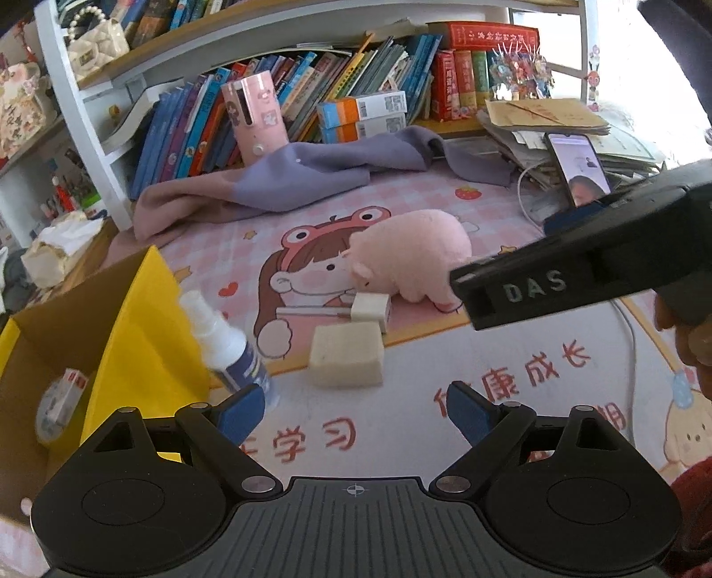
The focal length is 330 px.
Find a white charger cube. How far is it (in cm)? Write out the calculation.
Position in the image: (370, 308)
Endpoints: (350, 309), (388, 314)
Size in pixels = √((388 - 350)² + (314 - 309)²) = 38 px
True size ≈ 3.1 cm
Distance from the camera = focal length × true size / size in pixels = 330 × 3.1 / 38 = 26.9 cm
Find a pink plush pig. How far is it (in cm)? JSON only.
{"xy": [412, 258], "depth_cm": 25.5}
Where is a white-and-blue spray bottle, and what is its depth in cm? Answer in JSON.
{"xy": [227, 343], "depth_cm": 18.7}
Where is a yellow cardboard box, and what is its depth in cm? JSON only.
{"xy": [143, 320], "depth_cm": 18.7}
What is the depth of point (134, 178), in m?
0.54
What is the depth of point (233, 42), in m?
0.49
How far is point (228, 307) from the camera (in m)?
0.33
